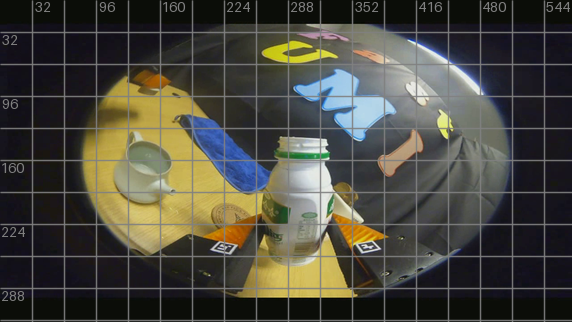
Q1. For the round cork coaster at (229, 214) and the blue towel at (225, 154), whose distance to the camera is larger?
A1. The blue towel

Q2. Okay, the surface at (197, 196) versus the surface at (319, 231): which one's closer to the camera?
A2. The surface at (319, 231)

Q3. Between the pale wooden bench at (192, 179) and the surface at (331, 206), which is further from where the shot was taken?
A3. The pale wooden bench at (192, 179)

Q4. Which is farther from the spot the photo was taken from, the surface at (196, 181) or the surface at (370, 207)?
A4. The surface at (370, 207)

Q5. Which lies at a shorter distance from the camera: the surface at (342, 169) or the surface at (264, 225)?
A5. The surface at (264, 225)

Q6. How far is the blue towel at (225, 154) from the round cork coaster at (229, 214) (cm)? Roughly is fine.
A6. 19 cm

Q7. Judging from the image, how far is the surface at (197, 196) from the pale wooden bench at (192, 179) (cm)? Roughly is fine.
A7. 4 cm

